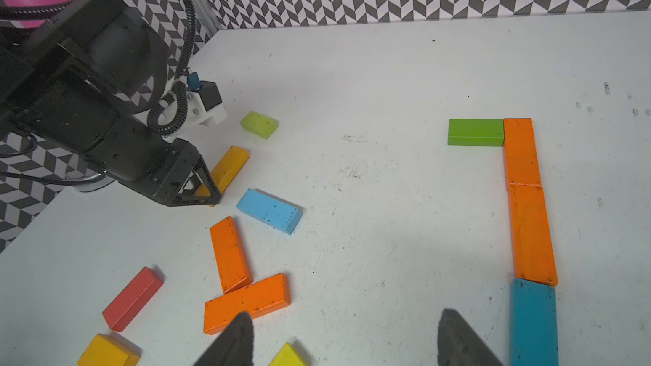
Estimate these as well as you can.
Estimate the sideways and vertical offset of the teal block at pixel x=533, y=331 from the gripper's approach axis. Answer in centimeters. To line the gripper up with the teal block at pixel x=533, y=331 in its own frame, it should move 14.8 cm to the right and 11.0 cm down.
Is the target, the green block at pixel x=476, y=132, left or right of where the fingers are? Confirmed: right.
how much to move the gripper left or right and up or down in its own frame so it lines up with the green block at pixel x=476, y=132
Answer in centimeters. To line the gripper up with the green block at pixel x=476, y=132 in its own frame, it should move 16.5 cm to the right and 2.7 cm down.
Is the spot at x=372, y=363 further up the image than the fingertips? No.
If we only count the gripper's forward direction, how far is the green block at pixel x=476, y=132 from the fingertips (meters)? About 0.248 m, forward only.
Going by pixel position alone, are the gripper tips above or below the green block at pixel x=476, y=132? In the photo, the gripper tips are below the green block at pixel x=476, y=132.
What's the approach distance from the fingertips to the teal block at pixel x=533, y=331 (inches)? Approximately 3.0 in.
